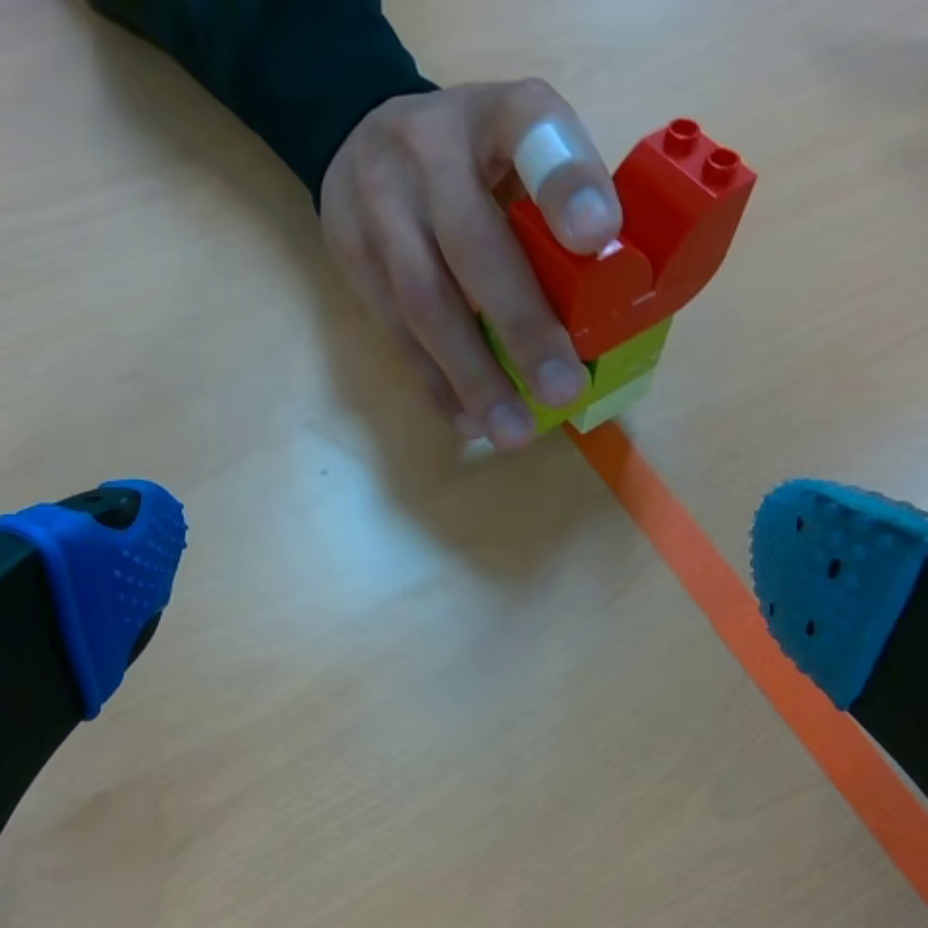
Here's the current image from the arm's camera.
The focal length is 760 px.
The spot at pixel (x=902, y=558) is 17.2 centimeters above the work surface.
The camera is 24.9 centimeters above the work surface.
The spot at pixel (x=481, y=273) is 8.1 centimeters above the work surface.
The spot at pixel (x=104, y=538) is 16.1 centimeters above the work surface.
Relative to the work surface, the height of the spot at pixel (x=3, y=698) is 16.5 centimeters.
